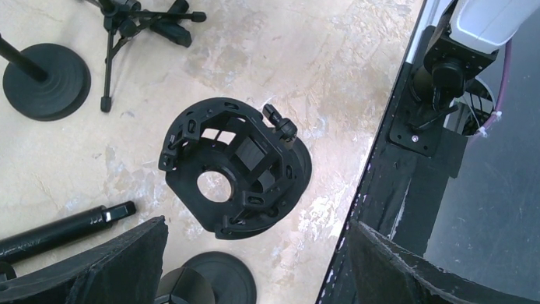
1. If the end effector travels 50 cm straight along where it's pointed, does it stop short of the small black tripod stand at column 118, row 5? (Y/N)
N
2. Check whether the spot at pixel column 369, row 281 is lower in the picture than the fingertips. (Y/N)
Y
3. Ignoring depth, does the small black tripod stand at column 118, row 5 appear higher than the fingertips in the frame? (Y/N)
Y
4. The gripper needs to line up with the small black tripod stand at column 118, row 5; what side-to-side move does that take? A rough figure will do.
21 cm left
